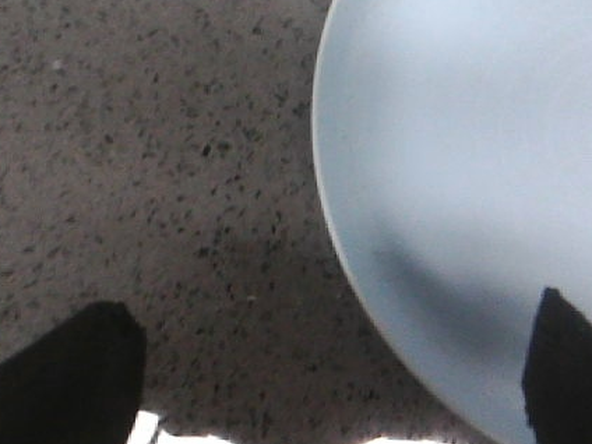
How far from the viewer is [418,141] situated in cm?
19.8

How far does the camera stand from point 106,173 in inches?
7.81

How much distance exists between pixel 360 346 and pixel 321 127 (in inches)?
2.47

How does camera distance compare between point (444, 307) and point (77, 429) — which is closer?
point (77, 429)

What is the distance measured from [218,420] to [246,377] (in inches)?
0.53

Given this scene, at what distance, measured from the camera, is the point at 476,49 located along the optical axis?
20.1 centimetres

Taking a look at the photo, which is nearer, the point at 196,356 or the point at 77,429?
the point at 77,429

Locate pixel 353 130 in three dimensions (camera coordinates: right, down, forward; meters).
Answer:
(0.016, -0.025, 0.188)

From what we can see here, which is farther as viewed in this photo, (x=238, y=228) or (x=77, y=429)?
(x=238, y=228)

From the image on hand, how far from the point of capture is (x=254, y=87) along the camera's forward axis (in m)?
0.201

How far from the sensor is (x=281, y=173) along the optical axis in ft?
0.652

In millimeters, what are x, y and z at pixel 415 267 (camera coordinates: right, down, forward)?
(34, 13, 192)

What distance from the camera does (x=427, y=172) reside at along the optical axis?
197mm

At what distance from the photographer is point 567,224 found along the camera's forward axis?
0.643 ft

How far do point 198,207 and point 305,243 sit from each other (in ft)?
0.105

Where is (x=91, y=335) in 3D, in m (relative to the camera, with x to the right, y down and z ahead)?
(-0.029, 0.016, 0.100)

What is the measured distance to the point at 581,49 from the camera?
201 millimetres

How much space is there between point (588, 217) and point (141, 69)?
13.7cm

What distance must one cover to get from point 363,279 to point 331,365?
0.099 ft

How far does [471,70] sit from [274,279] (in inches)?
3.34

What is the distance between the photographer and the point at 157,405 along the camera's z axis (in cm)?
19.1
